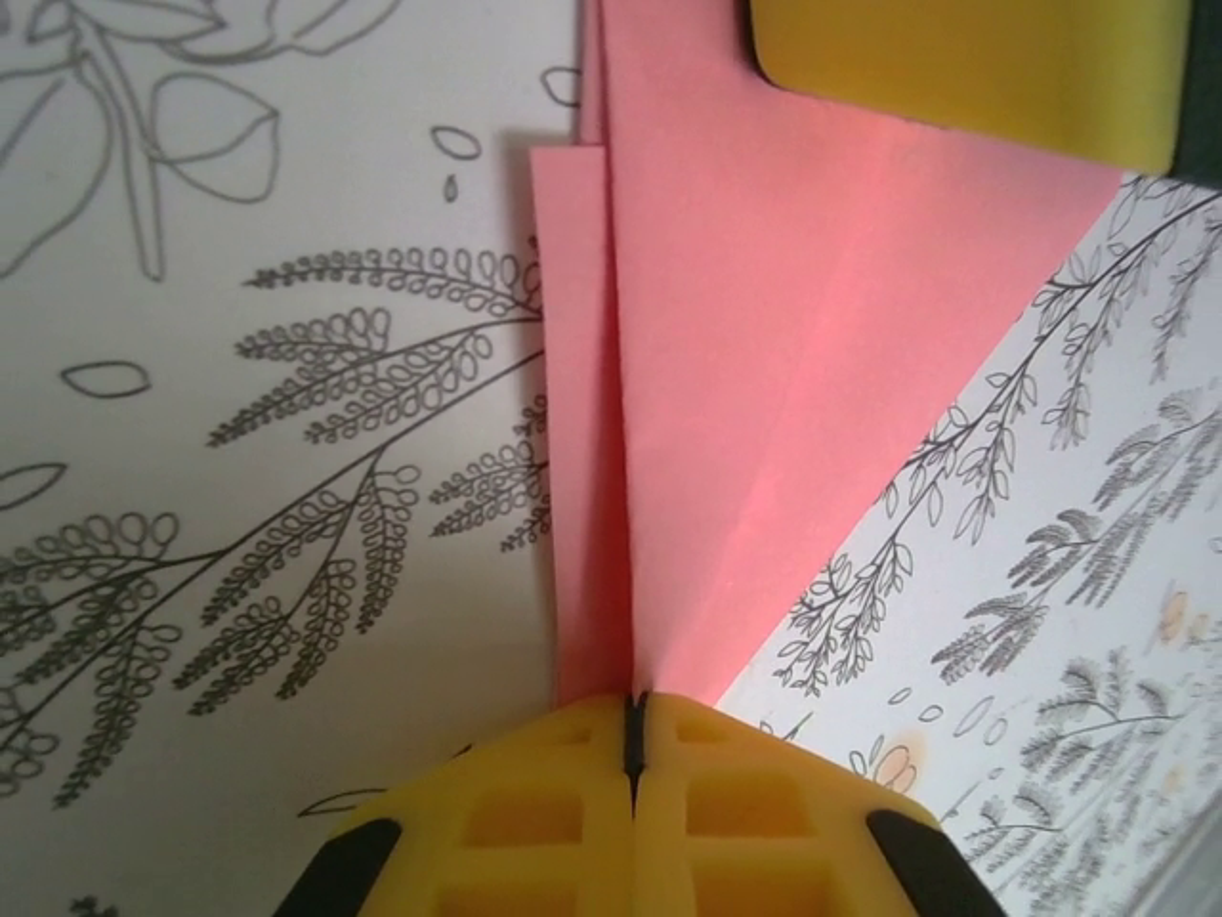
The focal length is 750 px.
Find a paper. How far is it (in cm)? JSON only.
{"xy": [569, 176], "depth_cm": 7.2}
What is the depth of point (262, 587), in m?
0.068
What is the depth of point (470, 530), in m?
0.077
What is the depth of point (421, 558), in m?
0.075
